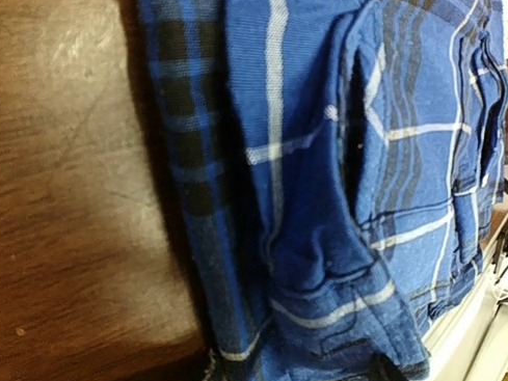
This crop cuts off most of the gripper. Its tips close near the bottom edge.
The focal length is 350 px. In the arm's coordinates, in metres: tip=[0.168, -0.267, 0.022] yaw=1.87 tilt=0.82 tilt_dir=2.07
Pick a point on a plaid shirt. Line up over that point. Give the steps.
Plaid shirt: at (328, 72)
Where the gripper would land: (289, 367)
Offset right in the image ≈ 0.008 m
Offset up in the image ≈ 0.081 m
Image right, in the arm's axes = (cos(yaw), sin(yaw)) = (cos(1.87), sin(1.87)) = (-0.295, 0.956)
Image up, in the arm's axes = (-sin(yaw), cos(yaw)) = (-0.956, -0.295)
Move = offset right × image right + offset up × image up = 0.008 × (-0.295, 0.956) + 0.081 × (-0.956, -0.295) = (-0.080, -0.016) m
New position = tip + move = (0.168, -0.267) + (-0.080, -0.016) = (0.088, -0.283) m
Distance to move = √((-0.080)² + (-0.016)²) = 0.082 m
Lined up before moving (within 0.02 m)? 0.082 ≥ 0.02, so no
